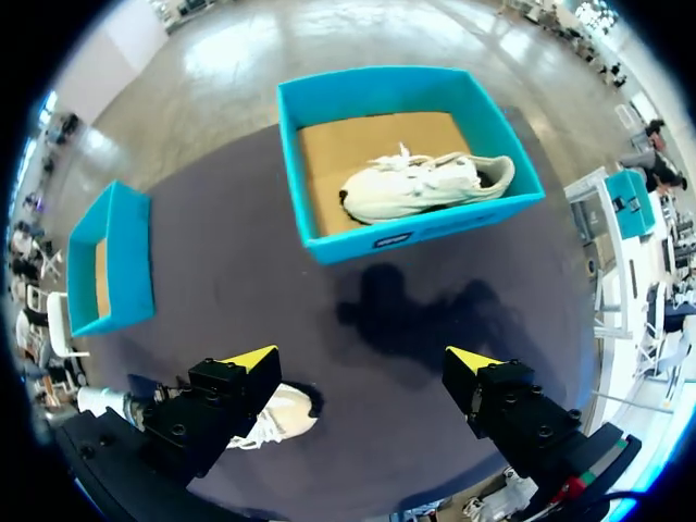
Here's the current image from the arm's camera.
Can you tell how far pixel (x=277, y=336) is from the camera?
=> Depth: 36.0 centimetres.
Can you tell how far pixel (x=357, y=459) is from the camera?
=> Depth: 33.7 centimetres.
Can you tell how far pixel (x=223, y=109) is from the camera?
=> Depth: 128.1 centimetres.
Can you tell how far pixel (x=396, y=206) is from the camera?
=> Depth: 32.6 centimetres.
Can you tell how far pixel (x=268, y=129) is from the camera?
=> Depth: 40.6 centimetres.
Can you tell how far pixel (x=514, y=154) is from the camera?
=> Depth: 29.7 centimetres.
